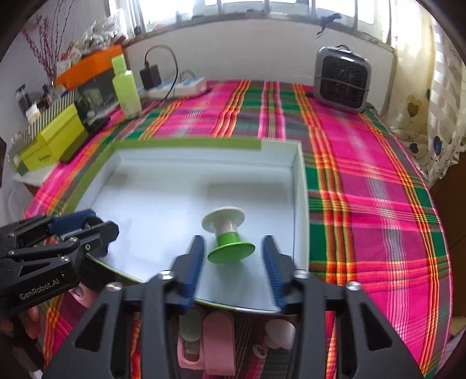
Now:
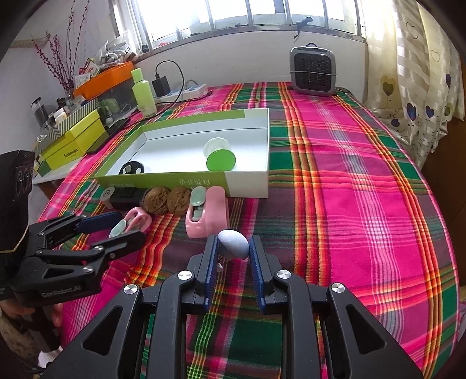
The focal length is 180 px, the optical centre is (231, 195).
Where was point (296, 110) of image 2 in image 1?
[325, 136]
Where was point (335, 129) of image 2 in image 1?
[373, 176]
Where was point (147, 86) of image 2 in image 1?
[131, 78]
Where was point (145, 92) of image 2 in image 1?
[128, 86]
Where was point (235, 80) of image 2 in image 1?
[242, 75]
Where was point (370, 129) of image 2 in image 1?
[406, 175]
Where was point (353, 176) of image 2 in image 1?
[391, 267]
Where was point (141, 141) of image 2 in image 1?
[114, 163]
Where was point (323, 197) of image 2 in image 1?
hidden
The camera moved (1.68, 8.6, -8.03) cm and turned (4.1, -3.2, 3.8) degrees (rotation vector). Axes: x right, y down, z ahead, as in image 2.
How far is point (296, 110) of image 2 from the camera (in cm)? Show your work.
Same point in image 1: (325, 136)
Lens distortion: too large to triangulate
Depth by eye: about 30.6 cm
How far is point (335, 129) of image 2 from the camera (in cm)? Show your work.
Same point in image 1: (373, 176)
Lens distortion: too large to triangulate
Depth by eye: about 24.7 cm
